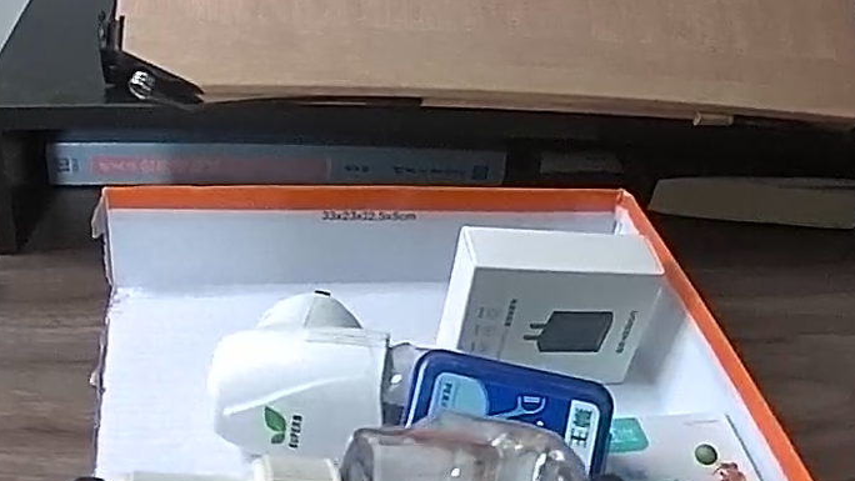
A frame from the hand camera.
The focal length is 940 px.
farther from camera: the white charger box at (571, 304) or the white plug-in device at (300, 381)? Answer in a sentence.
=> The more distant is the white charger box.
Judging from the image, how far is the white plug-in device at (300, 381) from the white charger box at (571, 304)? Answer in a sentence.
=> That's roughly 11.3 centimetres.
